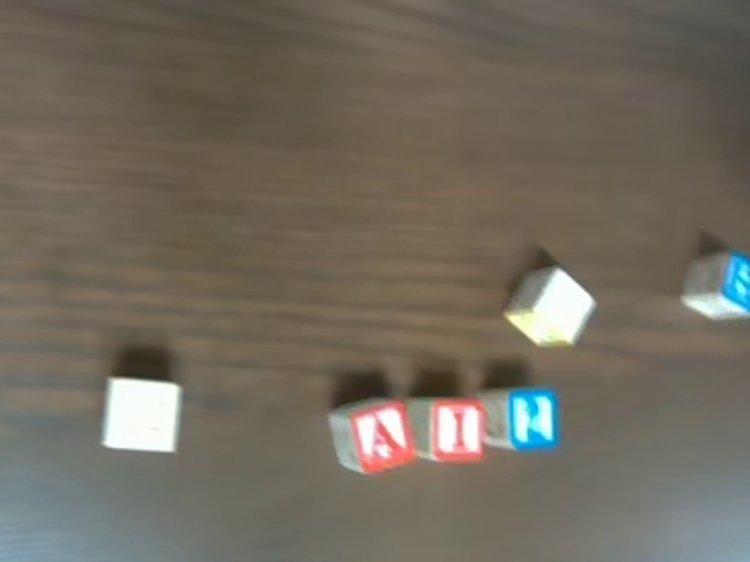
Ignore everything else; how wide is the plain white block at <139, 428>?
Around 3.1 centimeters, I'd say.

